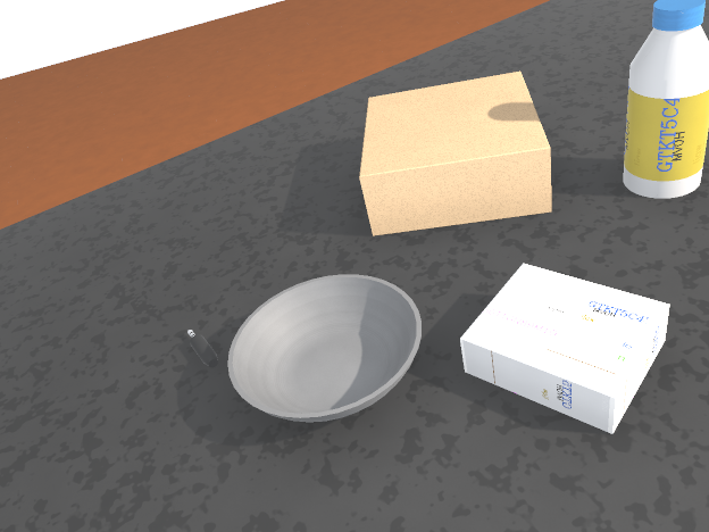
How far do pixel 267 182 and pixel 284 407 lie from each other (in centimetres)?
30.2

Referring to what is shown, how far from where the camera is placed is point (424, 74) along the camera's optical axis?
0.747 metres

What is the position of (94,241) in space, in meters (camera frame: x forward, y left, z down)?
(0.591, 0.247, -0.023)

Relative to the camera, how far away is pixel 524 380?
33.7 centimetres

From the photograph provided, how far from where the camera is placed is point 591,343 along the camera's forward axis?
1.078ft

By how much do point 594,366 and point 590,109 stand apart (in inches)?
14.01

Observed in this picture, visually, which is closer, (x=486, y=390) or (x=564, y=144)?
(x=486, y=390)

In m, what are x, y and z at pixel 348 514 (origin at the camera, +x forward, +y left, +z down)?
(0.313, 0.003, 0.125)

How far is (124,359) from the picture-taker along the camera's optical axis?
44.5cm

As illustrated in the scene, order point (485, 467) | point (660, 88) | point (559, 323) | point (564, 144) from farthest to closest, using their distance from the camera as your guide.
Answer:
point (564, 144), point (660, 88), point (559, 323), point (485, 467)

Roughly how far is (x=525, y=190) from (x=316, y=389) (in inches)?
8.62

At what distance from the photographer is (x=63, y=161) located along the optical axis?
95.16 inches

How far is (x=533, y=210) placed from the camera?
1.564 ft

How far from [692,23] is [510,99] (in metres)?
0.149

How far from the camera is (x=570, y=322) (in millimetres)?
344

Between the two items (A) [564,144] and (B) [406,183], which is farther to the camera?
(A) [564,144]

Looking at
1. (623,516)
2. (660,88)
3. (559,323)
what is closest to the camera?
(623,516)

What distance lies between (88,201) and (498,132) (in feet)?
1.437

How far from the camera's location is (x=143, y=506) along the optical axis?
0.343 meters

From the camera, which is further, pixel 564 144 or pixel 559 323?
pixel 564 144

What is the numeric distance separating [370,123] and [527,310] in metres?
0.248

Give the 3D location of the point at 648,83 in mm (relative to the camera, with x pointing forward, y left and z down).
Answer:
(419, -198, -123)

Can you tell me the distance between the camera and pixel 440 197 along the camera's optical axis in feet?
1.557
